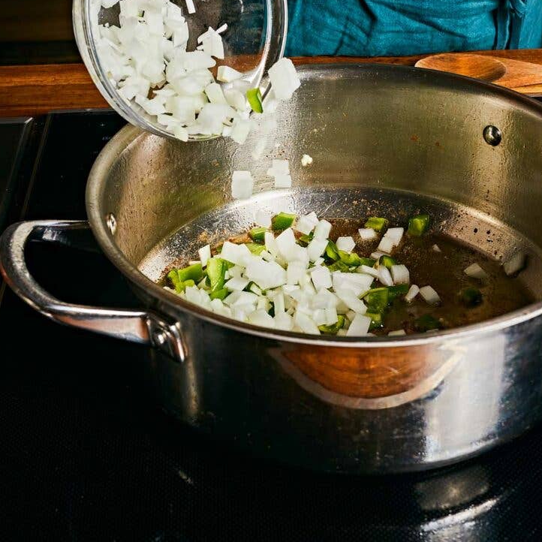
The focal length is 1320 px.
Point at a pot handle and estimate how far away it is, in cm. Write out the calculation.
Location: (74, 312)
Edge pixels: (1, 236), (182, 359)
Apparent size = sqrt((182 - 1)**2 + (359 - 236)**2) = 219 px
True size ~ 11.0 cm
Depth = focal length * true size / apparent size = 1320 * 11.0 / 219 = 66.3 cm
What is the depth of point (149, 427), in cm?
72.5
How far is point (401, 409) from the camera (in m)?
0.65
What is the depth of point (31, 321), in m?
0.79
